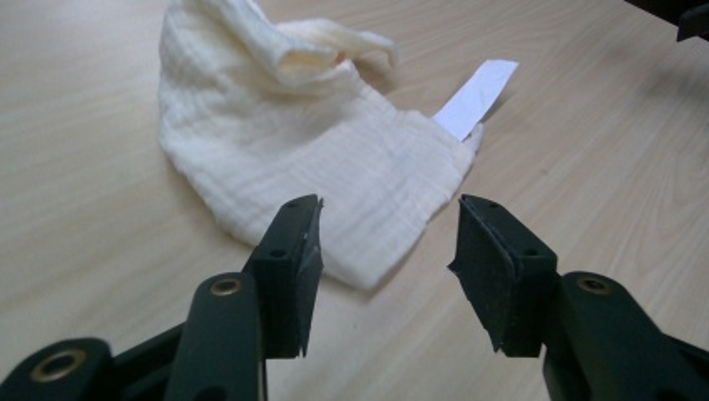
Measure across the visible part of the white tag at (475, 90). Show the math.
Physical size ~ 3.0 cm
Edge pixels: (465, 81), (492, 106)
Size in pixels = sqrt((492 - 465)**2 + (106 - 81)**2) = 37 px
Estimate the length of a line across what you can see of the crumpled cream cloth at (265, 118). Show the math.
Physical size ~ 19.0 cm
Edge pixels: (160, 75), (452, 196)
Size in pixels = sqrt((452 - 160)**2 + (196 - 75)**2) = 316 px
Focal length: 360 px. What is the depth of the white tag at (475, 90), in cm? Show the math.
Distance = focal length * physical size / size in pixels = 360 * 3.0 / 37 = 29.2 cm
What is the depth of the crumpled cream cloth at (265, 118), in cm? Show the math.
Distance = focal length * physical size / size in pixels = 360 * 19.0 / 316 = 21.6 cm
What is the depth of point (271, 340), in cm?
7.4
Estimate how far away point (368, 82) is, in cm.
27.8
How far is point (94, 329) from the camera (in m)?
0.148
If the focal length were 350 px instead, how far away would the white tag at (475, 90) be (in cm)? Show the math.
Distance = focal length * physical size / size in pixels = 350 * 3.0 / 37 = 28.4 cm
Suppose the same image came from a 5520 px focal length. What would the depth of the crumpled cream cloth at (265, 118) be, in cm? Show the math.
Distance = focal length * physical size / size in pixels = 5520 * 19.0 / 316 = 331.9 cm
